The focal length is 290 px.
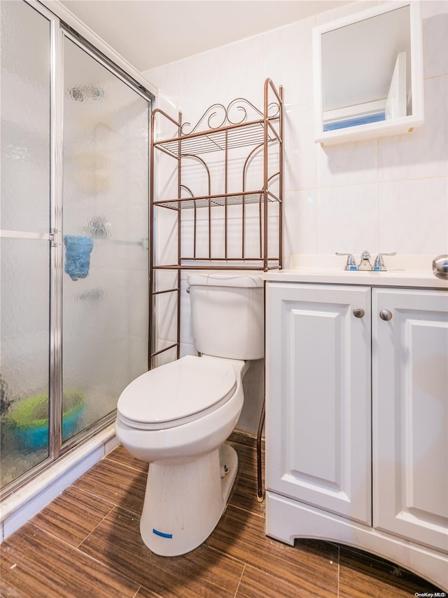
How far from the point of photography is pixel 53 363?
1.17 m

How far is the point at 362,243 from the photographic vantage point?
1.25 m

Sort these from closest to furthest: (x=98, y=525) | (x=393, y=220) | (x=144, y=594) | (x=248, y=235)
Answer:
(x=144, y=594)
(x=98, y=525)
(x=393, y=220)
(x=248, y=235)

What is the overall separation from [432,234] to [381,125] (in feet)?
1.52

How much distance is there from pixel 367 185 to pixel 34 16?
1418mm

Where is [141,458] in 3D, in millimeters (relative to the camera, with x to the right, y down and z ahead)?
(-232, 447, 815)

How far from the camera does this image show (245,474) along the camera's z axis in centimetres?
123

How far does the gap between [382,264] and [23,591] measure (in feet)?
5.01

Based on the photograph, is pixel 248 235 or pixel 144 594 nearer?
pixel 144 594

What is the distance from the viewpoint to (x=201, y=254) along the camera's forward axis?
160 cm

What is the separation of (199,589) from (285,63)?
201cm

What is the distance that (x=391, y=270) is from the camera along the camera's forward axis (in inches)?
46.6

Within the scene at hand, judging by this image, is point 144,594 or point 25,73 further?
point 25,73

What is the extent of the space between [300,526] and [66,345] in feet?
3.57

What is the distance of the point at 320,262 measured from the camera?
4.34 ft

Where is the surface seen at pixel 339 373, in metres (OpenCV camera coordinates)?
(0.33, 0.21, 0.83)

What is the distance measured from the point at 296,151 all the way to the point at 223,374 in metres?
1.06

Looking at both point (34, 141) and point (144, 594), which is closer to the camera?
point (144, 594)

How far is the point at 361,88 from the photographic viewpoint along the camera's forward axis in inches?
47.0

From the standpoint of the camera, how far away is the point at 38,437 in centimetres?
112

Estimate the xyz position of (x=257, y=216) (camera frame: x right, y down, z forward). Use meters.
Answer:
(0.17, -0.41, 1.45)

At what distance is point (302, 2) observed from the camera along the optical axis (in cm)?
125

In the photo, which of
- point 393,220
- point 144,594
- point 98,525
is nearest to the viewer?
point 144,594
